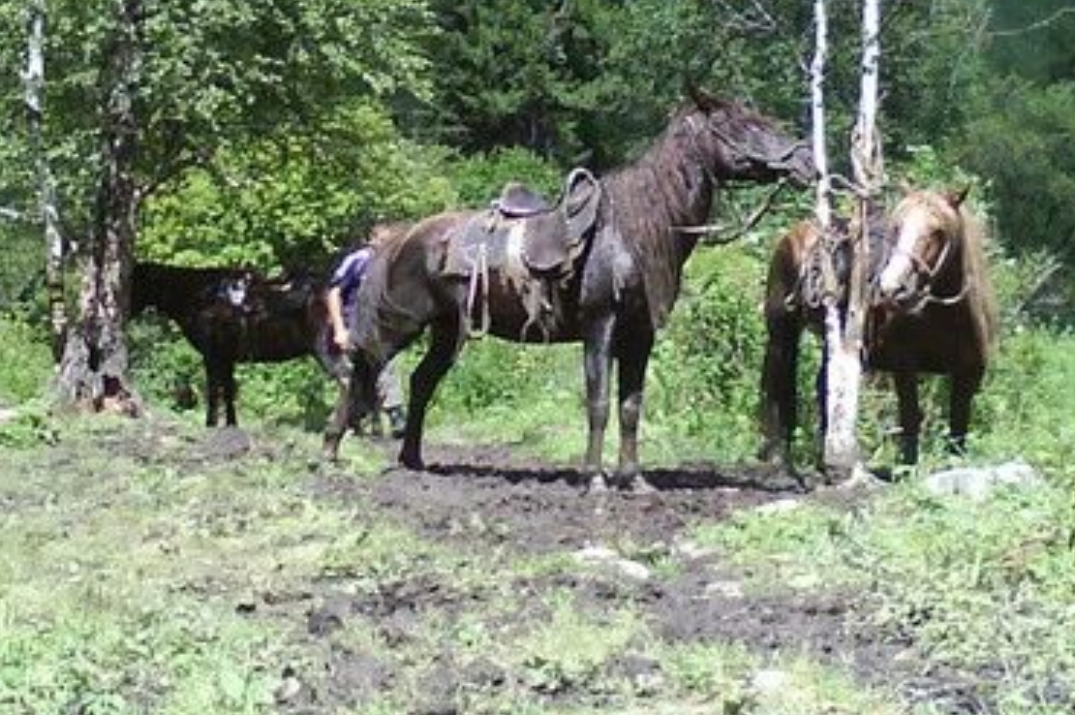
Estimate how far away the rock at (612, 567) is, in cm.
797.7
